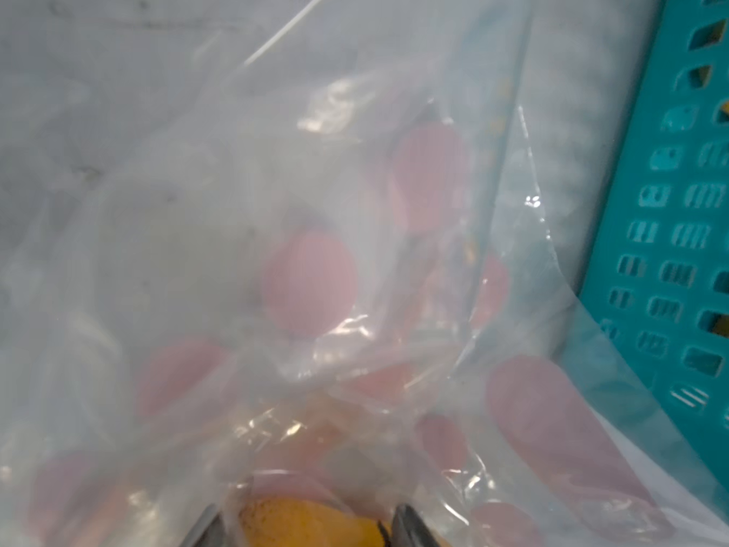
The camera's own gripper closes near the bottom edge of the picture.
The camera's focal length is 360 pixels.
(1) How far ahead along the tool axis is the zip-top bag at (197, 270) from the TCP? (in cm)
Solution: The zip-top bag at (197, 270) is 2.2 cm ahead.
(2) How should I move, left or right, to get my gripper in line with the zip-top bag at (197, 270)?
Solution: Confirmed: left.
